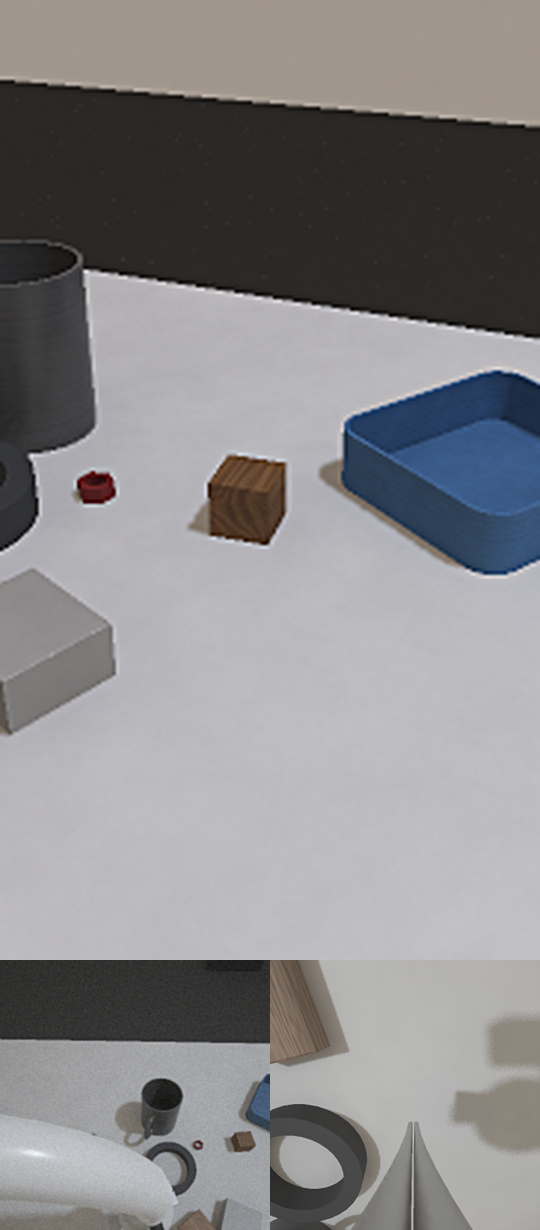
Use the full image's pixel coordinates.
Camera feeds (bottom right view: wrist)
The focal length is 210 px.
Q1. Could you check which is nearer to the camera, point x=497, y=1177 or point x=407, y=992?
A1. point x=407, y=992

Q2. How far back from the lens is point x=526, y=1202, in cm? Leave out the unit.
A2. 22.2

Q3. How far apart are point x=365, y=1191 and point x=277, y=1043 in real space, point to point, in cm? Leave out the unit.
A3. 15.7

Q4. Judging by depth only, is point x=314, y=1004 nearer to the viewer than point x=476, y=1185?
A4. yes

Q5. point x=365, y=1191 vs point x=277, y=1043, which is further away
A5. point x=365, y=1191

Q6. Judging from the image, how far is point x=314, y=1004 from point x=407, y=992, in cm? Leave out the unit.
A6. 6.5

